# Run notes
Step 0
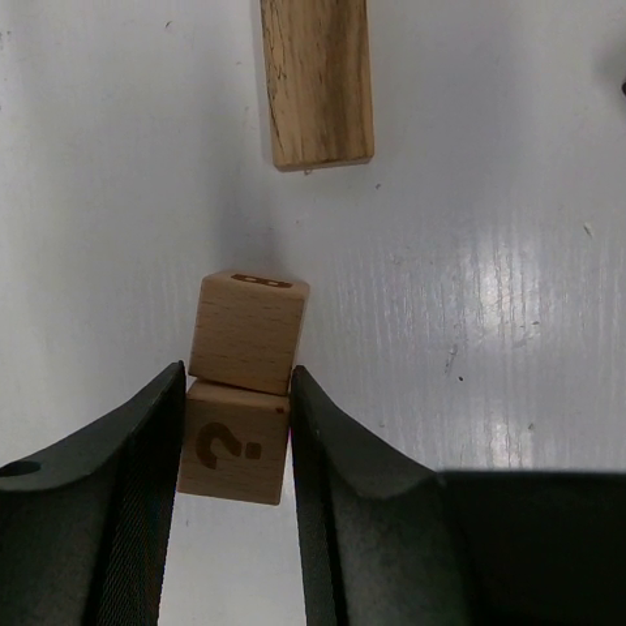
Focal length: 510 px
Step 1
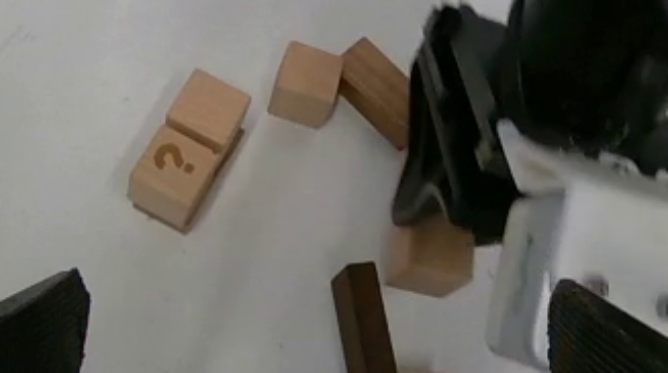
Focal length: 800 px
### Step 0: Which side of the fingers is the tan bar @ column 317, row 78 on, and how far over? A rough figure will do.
Estimate: 22 mm to the right.

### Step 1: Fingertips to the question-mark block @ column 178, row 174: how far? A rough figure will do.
214 mm.

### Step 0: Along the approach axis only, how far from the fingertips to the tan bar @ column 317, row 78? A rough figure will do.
63 mm.

